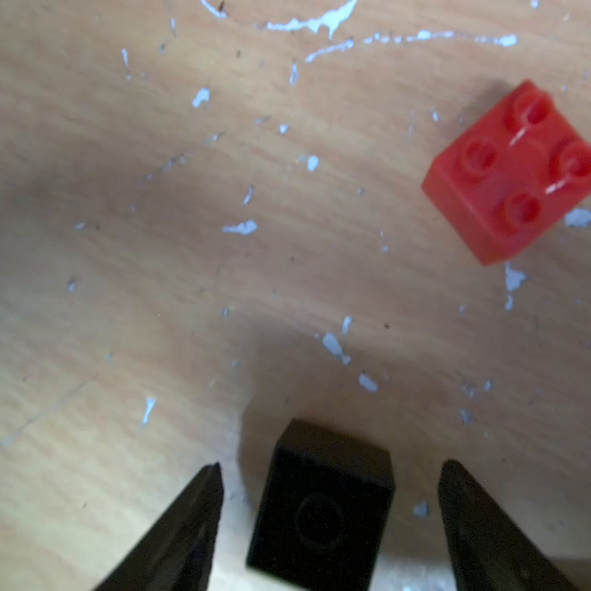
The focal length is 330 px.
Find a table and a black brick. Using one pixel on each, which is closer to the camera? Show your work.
Table: at (48, 255), depth: about 12.0 cm
Black brick: at (321, 511), depth: about 8.7 cm
Depths: 8.7 < 12.0
Answer: black brick
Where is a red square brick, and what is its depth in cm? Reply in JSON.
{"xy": [513, 171], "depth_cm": 8.6}
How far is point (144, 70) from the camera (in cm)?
11.8
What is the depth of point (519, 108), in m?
0.086
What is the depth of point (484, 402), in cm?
10.2
